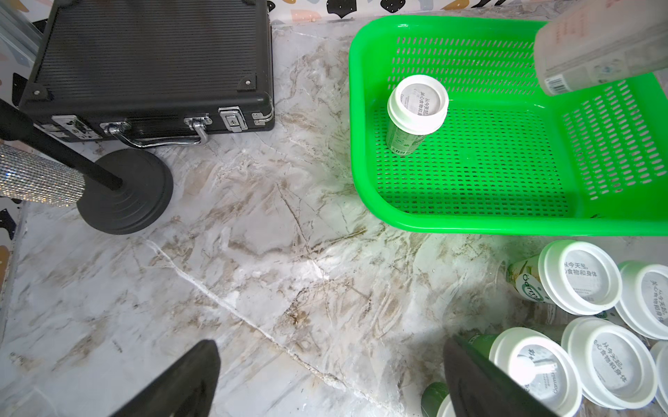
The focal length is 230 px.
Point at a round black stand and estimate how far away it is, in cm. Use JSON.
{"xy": [119, 212], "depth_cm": 28.9}
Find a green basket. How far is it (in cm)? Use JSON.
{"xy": [532, 162], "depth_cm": 34.8}
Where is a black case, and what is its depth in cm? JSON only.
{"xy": [161, 68], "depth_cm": 30.2}
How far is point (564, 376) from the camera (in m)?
0.203
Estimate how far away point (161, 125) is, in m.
0.313
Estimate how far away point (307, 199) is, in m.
0.323
